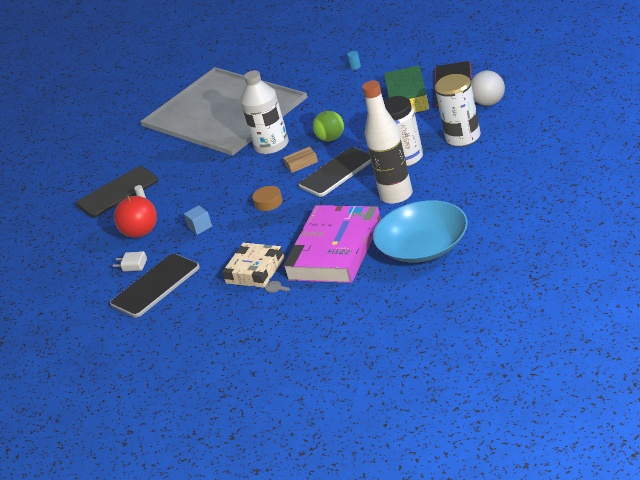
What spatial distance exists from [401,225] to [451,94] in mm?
281

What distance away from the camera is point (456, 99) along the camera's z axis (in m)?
2.863

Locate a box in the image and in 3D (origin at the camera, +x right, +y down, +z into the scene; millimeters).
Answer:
(253,265), at (-115, 44, 2722)

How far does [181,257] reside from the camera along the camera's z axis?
9.264 feet

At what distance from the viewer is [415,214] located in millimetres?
2749

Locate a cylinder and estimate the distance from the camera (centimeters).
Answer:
[267,198], 289.3 centimeters

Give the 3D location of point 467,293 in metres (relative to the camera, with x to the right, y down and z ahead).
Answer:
(0.241, 0.087, 2.577)

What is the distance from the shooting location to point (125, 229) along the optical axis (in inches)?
113.57

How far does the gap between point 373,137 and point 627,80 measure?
55.4 cm

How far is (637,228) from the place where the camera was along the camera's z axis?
2.616 metres

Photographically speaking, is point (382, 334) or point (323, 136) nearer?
point (382, 334)

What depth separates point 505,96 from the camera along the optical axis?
3033 millimetres

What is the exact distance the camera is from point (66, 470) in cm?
244.5

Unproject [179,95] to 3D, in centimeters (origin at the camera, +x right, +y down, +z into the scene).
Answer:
(-29.4, -30.2, 330.0)

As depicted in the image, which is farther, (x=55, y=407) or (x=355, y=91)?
(x=355, y=91)

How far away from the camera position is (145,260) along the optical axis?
284.8cm

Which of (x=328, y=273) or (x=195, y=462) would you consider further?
(x=328, y=273)

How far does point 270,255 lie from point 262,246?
1.35 inches

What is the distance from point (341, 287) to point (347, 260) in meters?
0.047
